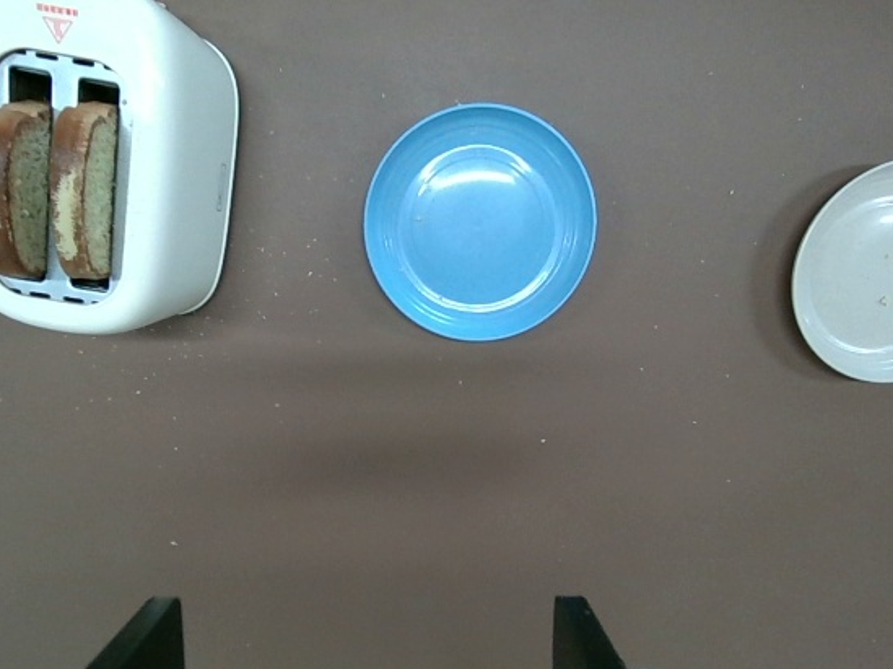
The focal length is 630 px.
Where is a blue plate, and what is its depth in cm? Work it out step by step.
Pixel: (479, 205)
Endpoints: (480, 104), (480, 339)
Apparent size = 339 - 104 = 235 px
True size: about 19.5 cm
Depth = focal length * true size / apparent size = 630 * 19.5 / 235 = 52.3 cm
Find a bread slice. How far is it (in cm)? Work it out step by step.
Pixel: (85, 127)
Endpoints: (83, 103), (83, 279)
Apparent size = 279 - 103 = 176 px
True size: about 10.1 cm
Depth = focal length * true size / apparent size = 630 * 10.1 / 176 = 36.2 cm
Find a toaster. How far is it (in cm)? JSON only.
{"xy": [64, 39], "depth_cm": 37.4}
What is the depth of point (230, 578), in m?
0.640
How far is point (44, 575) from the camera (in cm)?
63.8
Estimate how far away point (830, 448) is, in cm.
61.2
